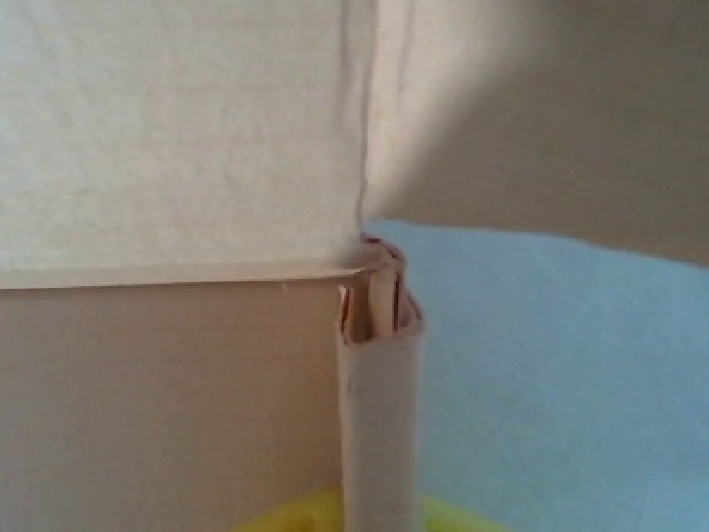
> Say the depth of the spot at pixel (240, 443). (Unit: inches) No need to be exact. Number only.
4
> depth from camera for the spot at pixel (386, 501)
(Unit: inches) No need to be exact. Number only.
2
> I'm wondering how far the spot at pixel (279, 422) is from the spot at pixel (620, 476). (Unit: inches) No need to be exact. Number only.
2
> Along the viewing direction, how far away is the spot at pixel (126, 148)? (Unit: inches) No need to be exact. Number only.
3
